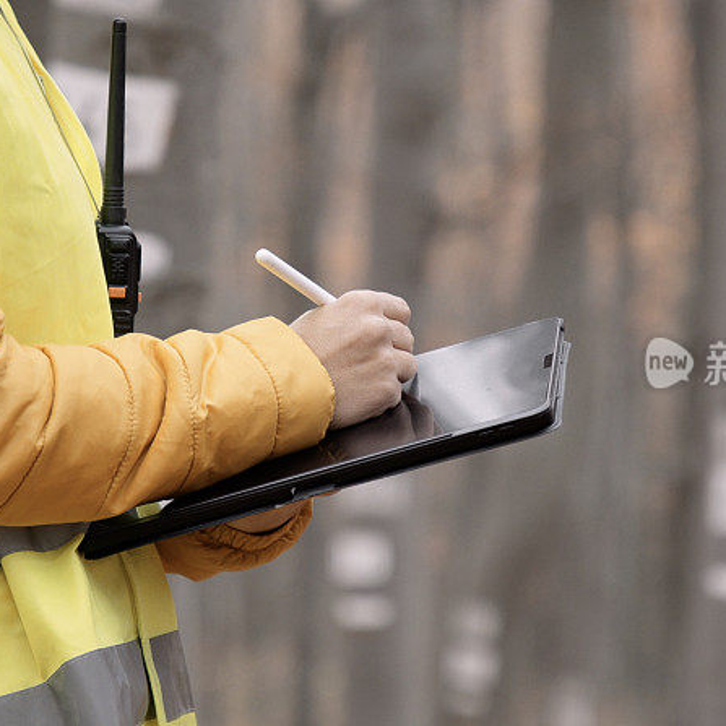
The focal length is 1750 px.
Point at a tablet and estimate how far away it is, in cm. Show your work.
Pixel: (387, 440)
Edges: (90, 557), (567, 353)
Size in pixels = √((567 − 90)² + (557 − 353)²) = 519 px
Physical size ≈ 29.2 cm
Distance = focal length × physical size / size in pixels = 1750 × 29.2 / 519 = 98.5 cm
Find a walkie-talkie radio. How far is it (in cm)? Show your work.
Pixel: (114, 200)
Edges: (114, 21), (121, 333)
Size in pixels = √((121 − 114)² + (333 − 21)²) = 312 px
Physical size ≈ 19.6 cm
Distance = focal length × physical size / size in pixels = 1750 × 19.6 / 312 = 109.9 cm
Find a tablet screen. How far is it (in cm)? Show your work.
Pixel: (431, 405)
Edges: (174, 502), (561, 340)
Size in pixels = √((561 − 174)² + (502 − 340)²) = 420 px
Physical size ≈ 25.3 cm
Distance = focal length × physical size / size in pixels = 1750 × 25.3 / 420 = 105.4 cm
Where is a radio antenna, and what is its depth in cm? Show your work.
Pixel: (116, 133)
Edges: (112, 223), (119, 18)
Size in pixels = √((119 − 112)² + (223 − 18)²) = 205 px
Physical size ≈ 13.0 cm
Distance = focal length × physical size / size in pixels = 1750 × 13.0 / 205 = 111.0 cm
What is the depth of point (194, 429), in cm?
93.3
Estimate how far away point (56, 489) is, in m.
0.911
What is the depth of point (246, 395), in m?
0.943
